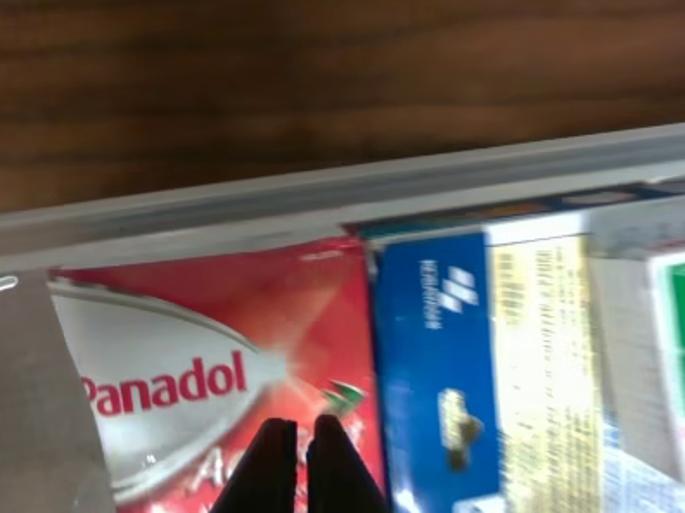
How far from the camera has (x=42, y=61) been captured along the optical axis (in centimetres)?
14.0

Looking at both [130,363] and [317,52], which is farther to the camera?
[317,52]

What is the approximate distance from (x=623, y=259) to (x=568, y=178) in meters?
0.05

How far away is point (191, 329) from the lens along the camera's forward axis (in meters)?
0.12

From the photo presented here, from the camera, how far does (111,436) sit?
11.5 cm

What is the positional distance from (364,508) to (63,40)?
0.14 m

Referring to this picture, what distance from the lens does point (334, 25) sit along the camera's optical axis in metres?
0.15

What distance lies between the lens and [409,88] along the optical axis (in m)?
0.16

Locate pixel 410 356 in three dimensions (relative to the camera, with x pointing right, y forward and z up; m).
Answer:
(0.016, 0.139, -0.024)

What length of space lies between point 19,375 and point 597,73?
18.9cm

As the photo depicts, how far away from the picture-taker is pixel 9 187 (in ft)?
0.47

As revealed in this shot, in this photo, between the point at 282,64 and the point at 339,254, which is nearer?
the point at 339,254

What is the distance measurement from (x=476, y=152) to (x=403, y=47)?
3.7cm

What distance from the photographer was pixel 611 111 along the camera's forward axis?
0.579 feet

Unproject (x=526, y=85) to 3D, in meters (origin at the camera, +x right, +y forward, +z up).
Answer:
(0.054, 0.170, 0.051)

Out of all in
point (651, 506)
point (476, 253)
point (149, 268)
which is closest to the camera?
point (149, 268)

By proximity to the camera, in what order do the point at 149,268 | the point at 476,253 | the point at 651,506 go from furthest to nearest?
the point at 651,506 → the point at 476,253 → the point at 149,268

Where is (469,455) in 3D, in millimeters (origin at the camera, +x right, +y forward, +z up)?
(32, 146, -50)

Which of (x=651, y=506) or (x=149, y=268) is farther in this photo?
(x=651, y=506)

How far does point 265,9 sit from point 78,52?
51 millimetres

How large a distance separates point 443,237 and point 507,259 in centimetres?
1.8

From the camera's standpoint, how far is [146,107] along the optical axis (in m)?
0.15

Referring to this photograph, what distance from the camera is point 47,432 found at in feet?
0.50
